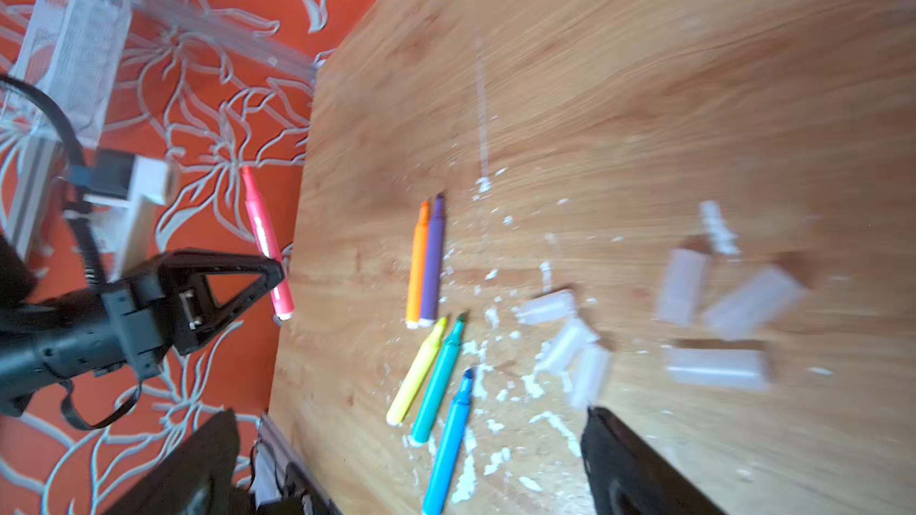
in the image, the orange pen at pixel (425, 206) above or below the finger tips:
above
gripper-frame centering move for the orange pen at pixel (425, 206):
right by 1.0 cm, down by 7.3 cm
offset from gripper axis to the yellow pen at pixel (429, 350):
right by 1.3 cm, down by 16.6 cm
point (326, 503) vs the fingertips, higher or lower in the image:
lower
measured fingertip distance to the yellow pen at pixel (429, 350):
25.5 cm
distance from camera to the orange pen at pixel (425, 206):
39.2 cm
